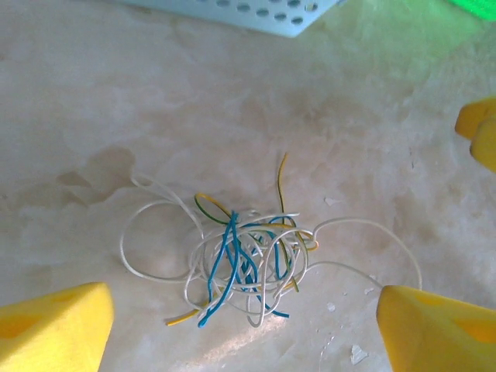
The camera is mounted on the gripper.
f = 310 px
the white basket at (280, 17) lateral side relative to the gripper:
right
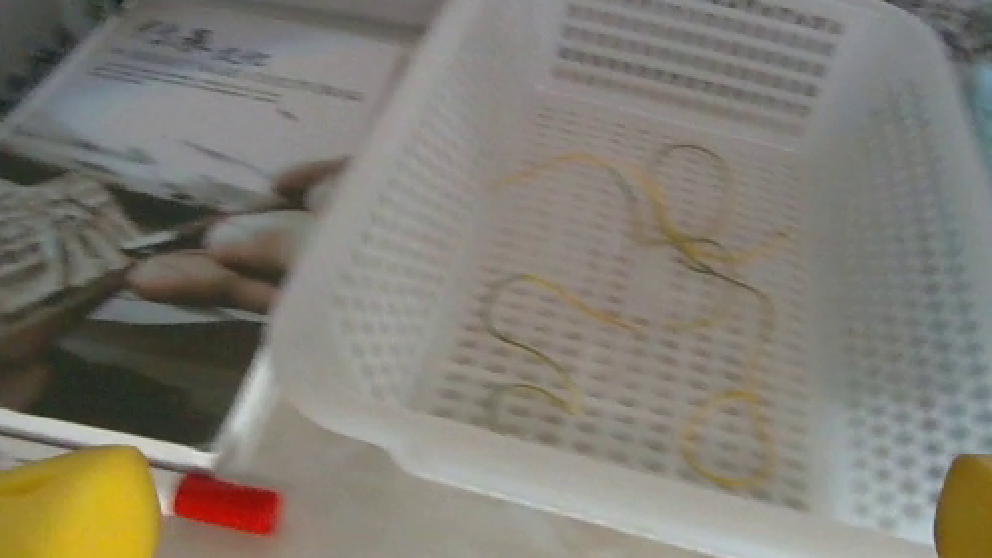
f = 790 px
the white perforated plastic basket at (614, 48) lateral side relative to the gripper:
right
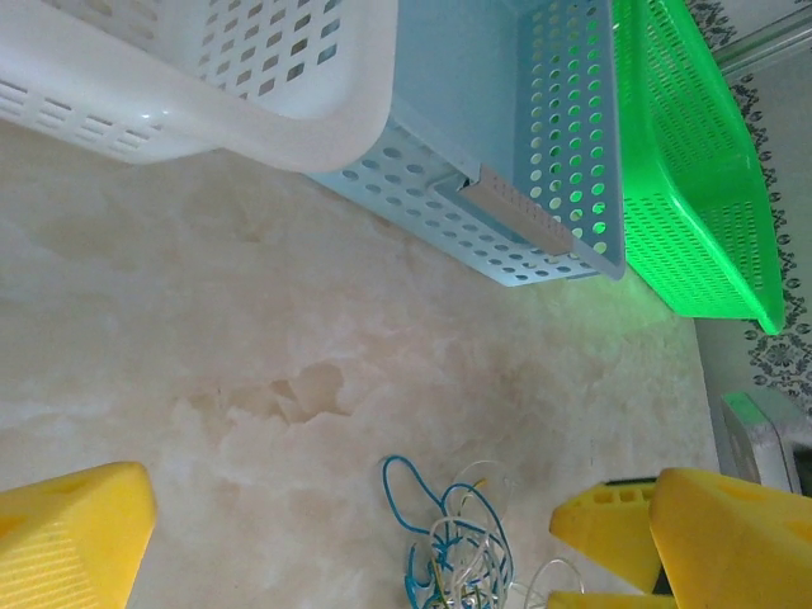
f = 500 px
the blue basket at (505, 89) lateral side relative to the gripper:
right
